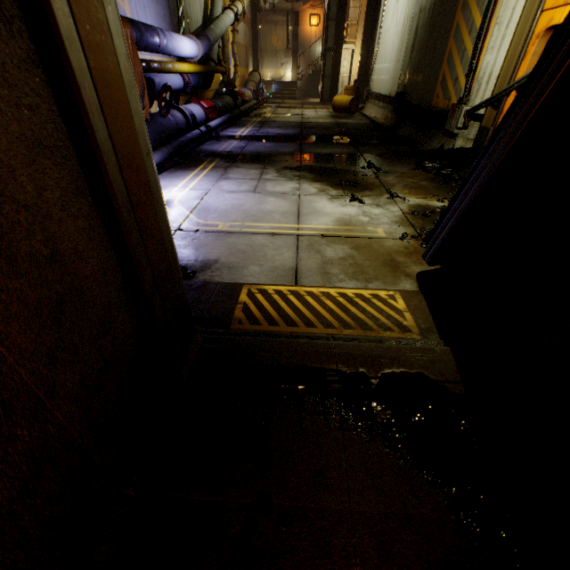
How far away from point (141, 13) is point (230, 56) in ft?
38.3

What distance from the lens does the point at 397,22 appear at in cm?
1141

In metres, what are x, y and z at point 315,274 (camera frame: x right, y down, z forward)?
(0.30, -0.10, 2.79)

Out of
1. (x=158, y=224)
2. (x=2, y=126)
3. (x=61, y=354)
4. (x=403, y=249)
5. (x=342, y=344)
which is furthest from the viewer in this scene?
(x=403, y=249)

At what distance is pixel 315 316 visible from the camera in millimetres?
2223

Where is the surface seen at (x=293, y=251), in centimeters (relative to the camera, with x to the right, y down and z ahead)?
(9, -37, 315)

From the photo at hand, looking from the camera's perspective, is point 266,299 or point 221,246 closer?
point 266,299

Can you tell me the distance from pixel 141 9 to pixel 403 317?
35.0ft

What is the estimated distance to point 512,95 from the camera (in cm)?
502

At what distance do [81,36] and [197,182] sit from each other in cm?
454

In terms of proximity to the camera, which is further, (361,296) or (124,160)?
(361,296)

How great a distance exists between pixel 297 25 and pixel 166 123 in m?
24.5

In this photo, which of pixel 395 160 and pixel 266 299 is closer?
pixel 266 299

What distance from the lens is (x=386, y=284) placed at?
8.79ft

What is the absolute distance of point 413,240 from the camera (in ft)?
11.2

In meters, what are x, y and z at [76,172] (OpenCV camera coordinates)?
(-0.66, -0.36, 0.90)

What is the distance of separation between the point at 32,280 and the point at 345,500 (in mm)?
1415

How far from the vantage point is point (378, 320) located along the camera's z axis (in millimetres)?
2199

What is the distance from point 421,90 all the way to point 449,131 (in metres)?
3.10

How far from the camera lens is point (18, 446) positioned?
0.75 m

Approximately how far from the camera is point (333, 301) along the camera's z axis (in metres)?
2.40

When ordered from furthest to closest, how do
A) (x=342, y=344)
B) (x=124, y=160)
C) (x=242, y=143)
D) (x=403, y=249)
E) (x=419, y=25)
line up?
(x=419, y=25), (x=242, y=143), (x=403, y=249), (x=342, y=344), (x=124, y=160)

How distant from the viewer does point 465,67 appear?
21.3 feet
